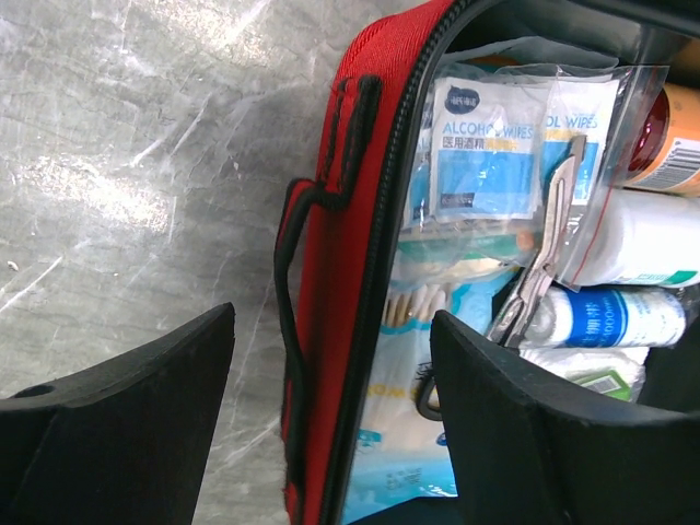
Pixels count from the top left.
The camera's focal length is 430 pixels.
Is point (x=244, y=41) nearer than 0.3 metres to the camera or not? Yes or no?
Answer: yes
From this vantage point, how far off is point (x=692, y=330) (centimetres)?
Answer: It's 22.5 centimetres away.
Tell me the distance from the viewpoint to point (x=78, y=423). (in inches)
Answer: Depth: 2.5 inches.
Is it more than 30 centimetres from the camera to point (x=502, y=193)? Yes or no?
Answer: no
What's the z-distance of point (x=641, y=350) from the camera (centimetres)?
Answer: It's about 23.0 centimetres away.
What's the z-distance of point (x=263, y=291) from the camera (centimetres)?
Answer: 19.9 centimetres.
